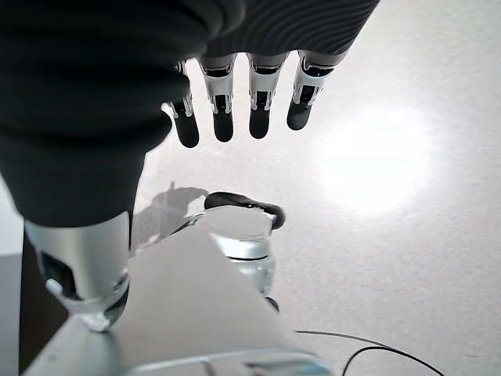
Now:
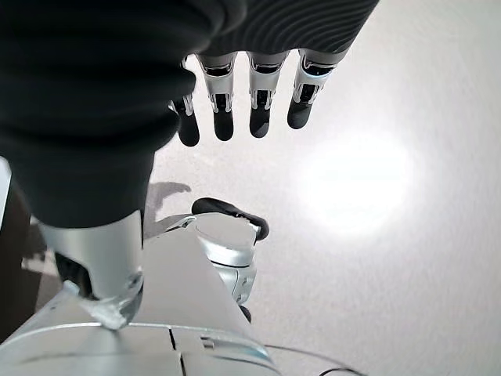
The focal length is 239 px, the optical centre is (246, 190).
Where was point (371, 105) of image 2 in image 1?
[377, 68]
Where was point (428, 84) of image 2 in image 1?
[438, 34]
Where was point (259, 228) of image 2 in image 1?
[275, 216]
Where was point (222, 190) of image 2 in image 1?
[232, 183]
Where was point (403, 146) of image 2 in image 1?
[419, 107]
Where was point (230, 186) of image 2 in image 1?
[240, 177]
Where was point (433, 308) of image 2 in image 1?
[474, 277]
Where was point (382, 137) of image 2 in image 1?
[394, 101]
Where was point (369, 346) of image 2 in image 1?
[409, 324]
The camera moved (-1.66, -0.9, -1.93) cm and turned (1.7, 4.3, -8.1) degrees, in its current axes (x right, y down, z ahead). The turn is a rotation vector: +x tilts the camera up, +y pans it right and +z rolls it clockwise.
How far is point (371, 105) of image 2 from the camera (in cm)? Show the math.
Same point in image 1: (377, 68)
Lens distortion: small
With the camera's turn undone = (377, 68) rotated by (-1.7, -4.3, 8.1) degrees = (367, 99)
Shift in y = 99 - 105 = -6 px, too small to triangulate
Depth ≈ 59.0 cm
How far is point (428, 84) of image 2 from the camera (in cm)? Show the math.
Same point in image 1: (438, 34)
Lens distortion: small
With the camera's turn undone = (438, 34) rotated by (-1.7, -4.3, 8.1) degrees = (425, 77)
Shift in y = 77 - 84 = -7 px, too small to triangulate
Depth ≈ 57.1 cm
